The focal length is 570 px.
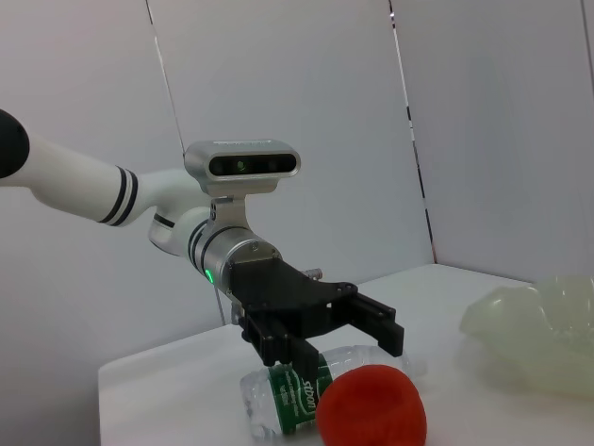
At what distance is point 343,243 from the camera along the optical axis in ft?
3.267

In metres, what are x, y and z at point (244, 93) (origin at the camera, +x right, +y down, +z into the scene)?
(-0.084, -0.207, 0.918)

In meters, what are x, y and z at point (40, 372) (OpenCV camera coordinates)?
(-0.374, 0.219, 0.843)

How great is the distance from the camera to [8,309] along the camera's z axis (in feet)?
2.702

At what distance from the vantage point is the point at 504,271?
0.862 m

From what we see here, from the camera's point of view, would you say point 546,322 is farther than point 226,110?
No

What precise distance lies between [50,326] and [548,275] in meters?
0.708

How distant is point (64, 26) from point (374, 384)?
2.243 ft

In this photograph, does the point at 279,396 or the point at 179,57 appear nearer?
the point at 279,396

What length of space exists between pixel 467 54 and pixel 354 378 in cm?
56.8

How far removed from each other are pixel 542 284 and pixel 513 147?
0.224m

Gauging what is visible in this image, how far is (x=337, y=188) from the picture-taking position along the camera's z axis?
3.224ft

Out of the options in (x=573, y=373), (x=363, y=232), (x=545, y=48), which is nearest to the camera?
(x=573, y=373)

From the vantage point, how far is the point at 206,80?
89.7cm

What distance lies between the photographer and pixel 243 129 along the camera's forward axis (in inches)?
36.30

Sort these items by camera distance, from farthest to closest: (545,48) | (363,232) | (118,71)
(363,232) → (118,71) → (545,48)

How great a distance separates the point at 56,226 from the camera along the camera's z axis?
83.8 cm

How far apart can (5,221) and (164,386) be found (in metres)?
0.335

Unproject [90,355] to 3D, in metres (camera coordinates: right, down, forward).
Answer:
(-0.308, 0.198, 0.864)

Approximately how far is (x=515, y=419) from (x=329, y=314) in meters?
0.195

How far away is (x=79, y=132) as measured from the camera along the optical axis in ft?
2.764

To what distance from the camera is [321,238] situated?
3.224ft

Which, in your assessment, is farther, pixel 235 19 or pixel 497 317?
pixel 235 19
